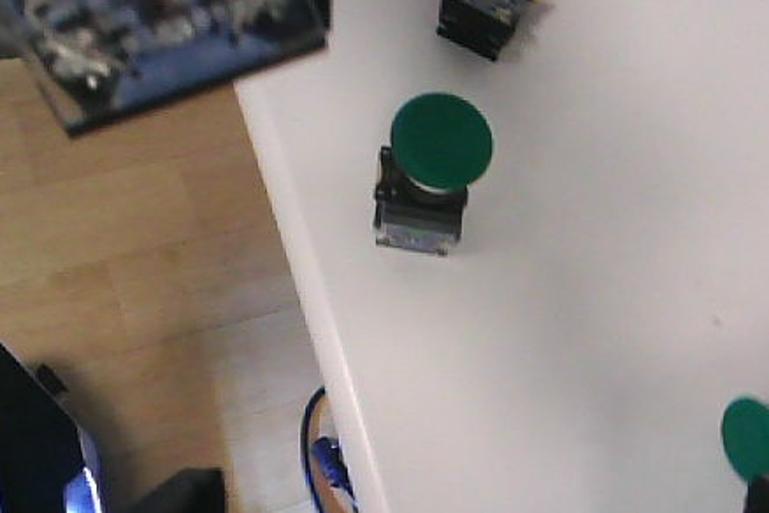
### What is the distance between the camera and the green-capped button at [439, 134]?
A: 84.4 cm
B: 18.9 cm
C: 31.1 cm
D: 51.2 cm
C: 31.1 cm

### What's the green-capped button at [439, 134]'s width?
A: 6.4 cm
B: 3.6 cm
B: 3.6 cm

